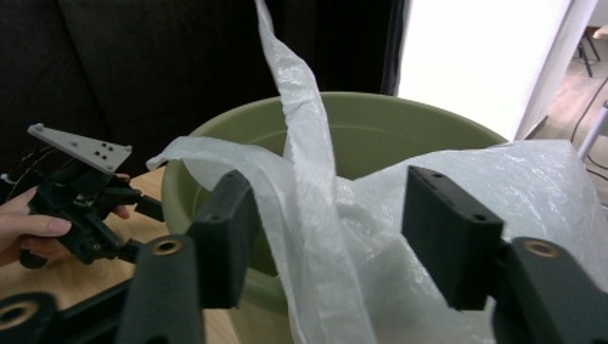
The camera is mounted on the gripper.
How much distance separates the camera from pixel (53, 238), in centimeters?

31.5 centimeters

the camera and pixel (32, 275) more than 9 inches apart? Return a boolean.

True

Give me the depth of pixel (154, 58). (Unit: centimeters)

109.4 centimeters

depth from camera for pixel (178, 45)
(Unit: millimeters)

1133 millimeters

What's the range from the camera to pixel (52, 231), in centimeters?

27.9 centimeters

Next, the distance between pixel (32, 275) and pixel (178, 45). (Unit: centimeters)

98.3 centimeters

